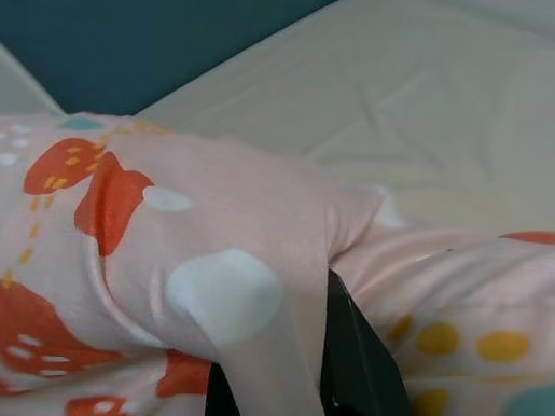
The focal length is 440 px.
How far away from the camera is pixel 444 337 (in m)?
0.088

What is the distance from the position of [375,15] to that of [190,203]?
3.293 ft

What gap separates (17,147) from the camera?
0.131 metres

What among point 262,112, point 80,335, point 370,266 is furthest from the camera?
point 262,112

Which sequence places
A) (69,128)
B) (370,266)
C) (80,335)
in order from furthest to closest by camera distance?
(69,128), (370,266), (80,335)

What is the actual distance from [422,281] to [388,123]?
0.680m

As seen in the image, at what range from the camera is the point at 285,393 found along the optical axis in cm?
6.3

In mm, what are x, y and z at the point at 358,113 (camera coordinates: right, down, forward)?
(141, -165, 780)

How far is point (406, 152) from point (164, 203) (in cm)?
64.9

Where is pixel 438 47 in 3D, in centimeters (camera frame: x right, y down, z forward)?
(30.7, -30.6, 86.2)

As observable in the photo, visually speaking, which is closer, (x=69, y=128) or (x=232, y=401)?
(x=232, y=401)

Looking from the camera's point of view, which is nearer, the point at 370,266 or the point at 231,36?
the point at 370,266

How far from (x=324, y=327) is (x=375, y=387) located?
0.039 ft

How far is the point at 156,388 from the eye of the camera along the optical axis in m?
0.101

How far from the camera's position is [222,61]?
3.083 feet

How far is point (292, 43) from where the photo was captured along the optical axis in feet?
3.122

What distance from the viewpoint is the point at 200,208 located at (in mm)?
82

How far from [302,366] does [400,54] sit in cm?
89.5

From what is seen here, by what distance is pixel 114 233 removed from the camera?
0.082 metres

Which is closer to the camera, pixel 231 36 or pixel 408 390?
pixel 408 390

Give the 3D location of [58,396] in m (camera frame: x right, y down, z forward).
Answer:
(-0.059, 0.051, 0.114)

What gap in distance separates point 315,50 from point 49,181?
2.909ft

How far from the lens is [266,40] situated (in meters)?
0.973
